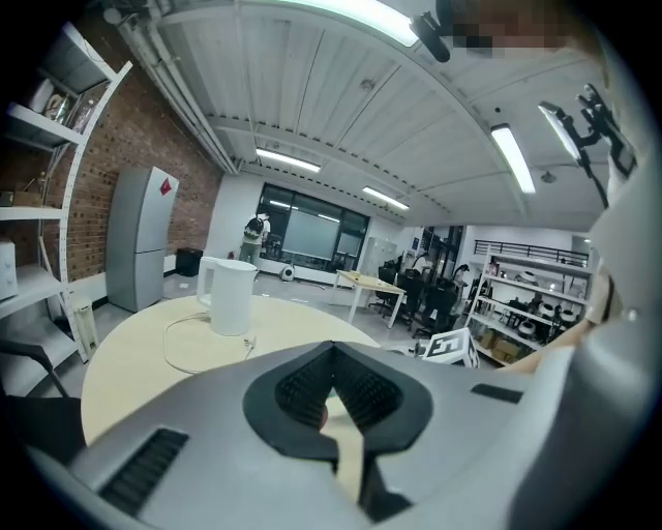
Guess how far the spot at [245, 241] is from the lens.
3.0 m.

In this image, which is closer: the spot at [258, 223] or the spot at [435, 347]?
The spot at [435, 347].

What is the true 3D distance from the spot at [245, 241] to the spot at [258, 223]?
0.5 m.

